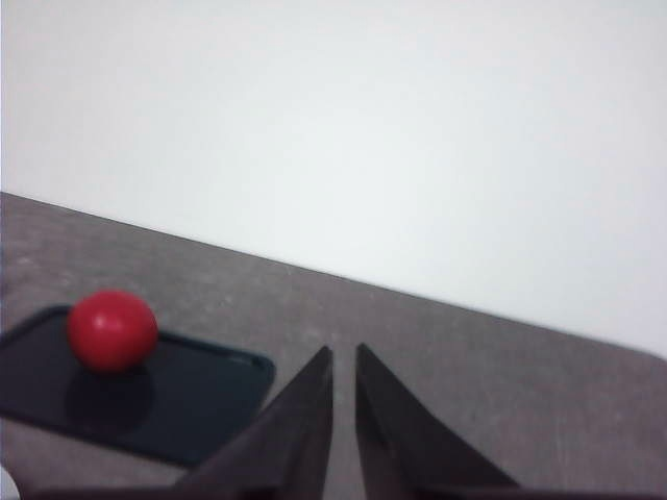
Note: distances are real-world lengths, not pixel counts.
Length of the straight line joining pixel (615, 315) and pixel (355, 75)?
54.7 centimetres
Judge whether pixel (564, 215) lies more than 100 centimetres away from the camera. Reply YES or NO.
NO
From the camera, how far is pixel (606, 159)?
67.0 centimetres
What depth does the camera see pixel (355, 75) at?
67.7 centimetres
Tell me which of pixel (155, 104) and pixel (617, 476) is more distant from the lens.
pixel (155, 104)
